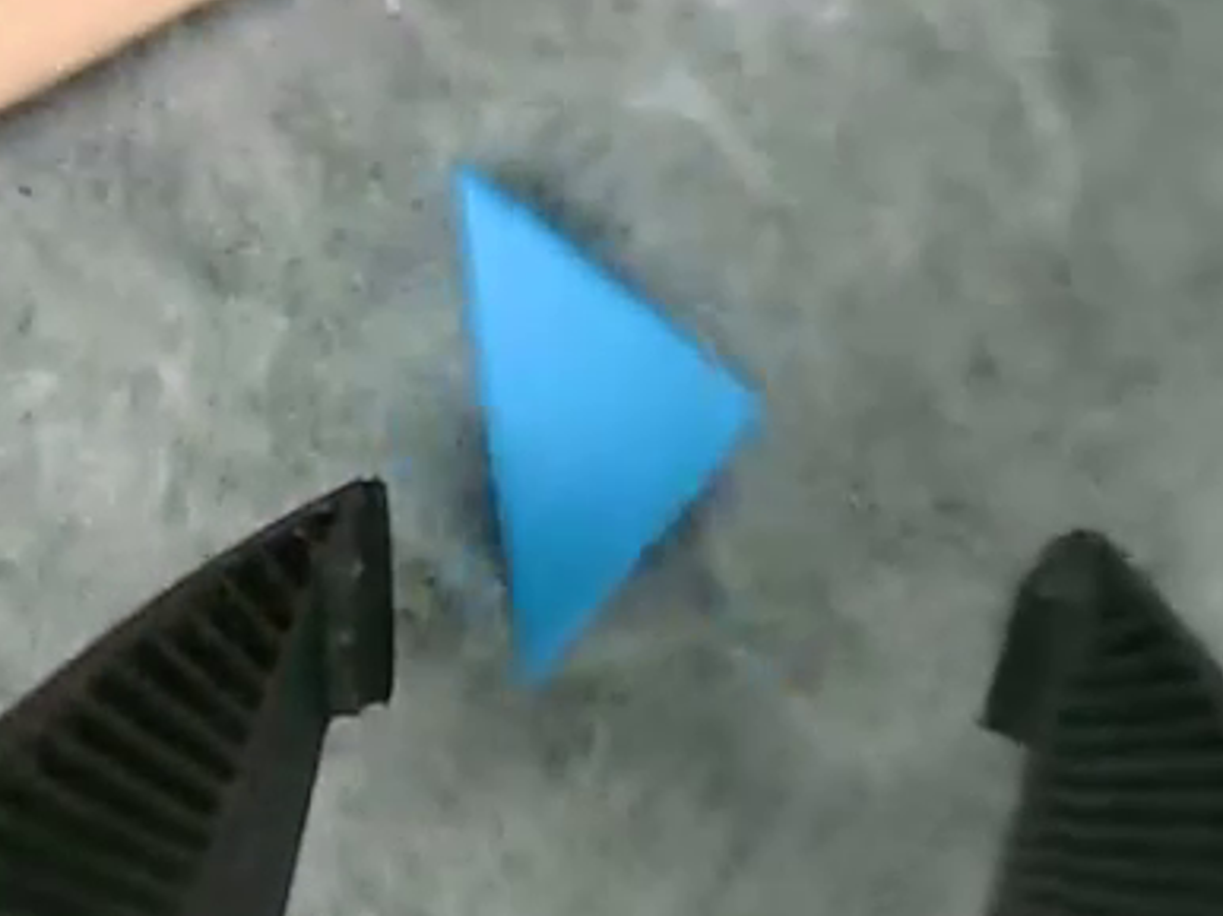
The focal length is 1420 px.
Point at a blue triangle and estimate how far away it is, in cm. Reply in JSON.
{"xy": [590, 416], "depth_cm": 13.2}
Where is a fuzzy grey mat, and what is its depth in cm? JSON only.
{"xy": [1097, 115], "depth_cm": 14.4}
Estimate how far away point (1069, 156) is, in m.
0.144
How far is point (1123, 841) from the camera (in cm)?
8.7
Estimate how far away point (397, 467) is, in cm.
13.7
